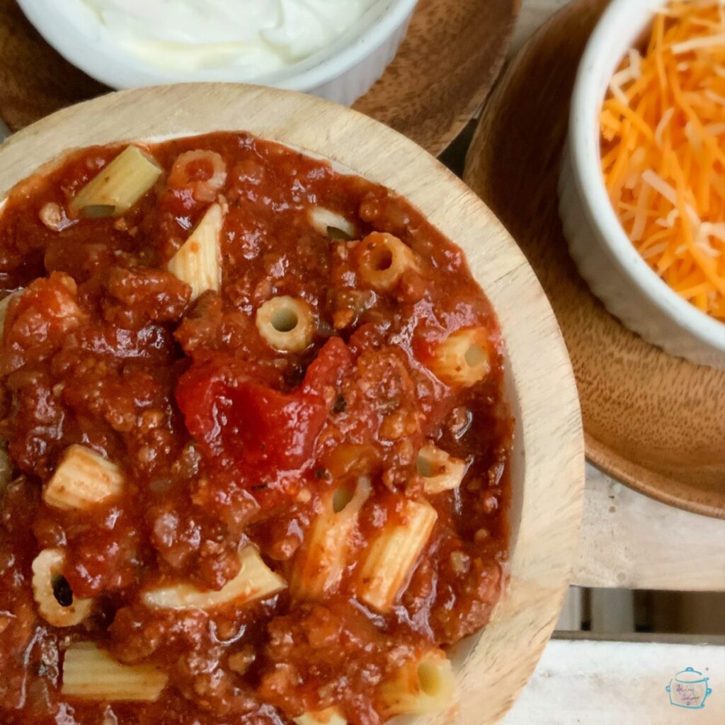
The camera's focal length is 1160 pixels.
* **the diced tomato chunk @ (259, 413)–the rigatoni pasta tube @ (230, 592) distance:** 4 centimetres
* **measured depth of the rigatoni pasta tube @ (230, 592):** 23 centimetres
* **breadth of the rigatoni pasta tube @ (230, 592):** 1 centimetre
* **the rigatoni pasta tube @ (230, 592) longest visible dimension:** 3 centimetres
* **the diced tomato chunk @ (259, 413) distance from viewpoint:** 22 centimetres
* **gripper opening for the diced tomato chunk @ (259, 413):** 3 centimetres
